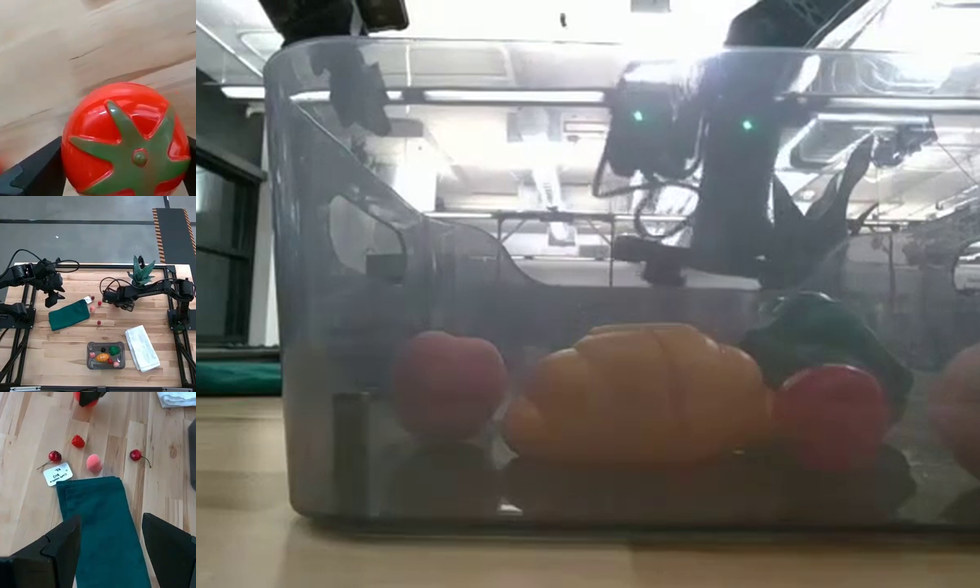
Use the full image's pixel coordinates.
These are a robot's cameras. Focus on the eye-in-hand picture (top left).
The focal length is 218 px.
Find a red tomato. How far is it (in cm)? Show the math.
Pixel: (125, 147)
Endpoints: (70, 182), (176, 115)
Apparent size = √((176 − 70)² + (182 − 115)²) = 125 px
Actual size ≈ 4.8 cm
Depth = focal length × actual size / apparent size = 218 × 4.8 / 125 = 8.4 cm
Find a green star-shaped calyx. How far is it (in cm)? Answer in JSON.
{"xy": [138, 154], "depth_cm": 7.7}
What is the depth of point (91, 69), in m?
0.133
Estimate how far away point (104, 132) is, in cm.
7.8
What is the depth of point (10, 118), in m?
0.149
